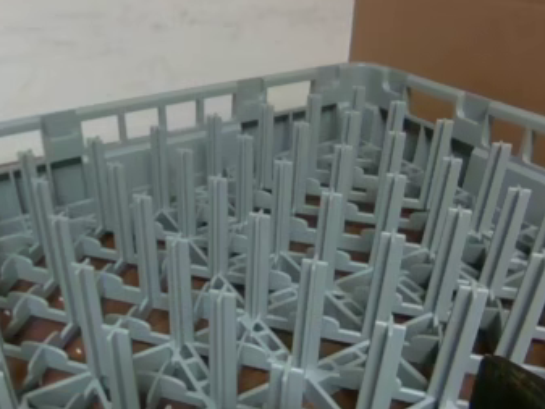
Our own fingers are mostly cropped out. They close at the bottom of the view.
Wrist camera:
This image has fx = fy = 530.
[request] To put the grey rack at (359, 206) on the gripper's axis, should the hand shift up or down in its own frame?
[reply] Down.
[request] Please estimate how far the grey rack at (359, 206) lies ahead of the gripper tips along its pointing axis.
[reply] Approximately 37.1 centimetres.
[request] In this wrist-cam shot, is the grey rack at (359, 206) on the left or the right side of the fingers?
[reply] Right!
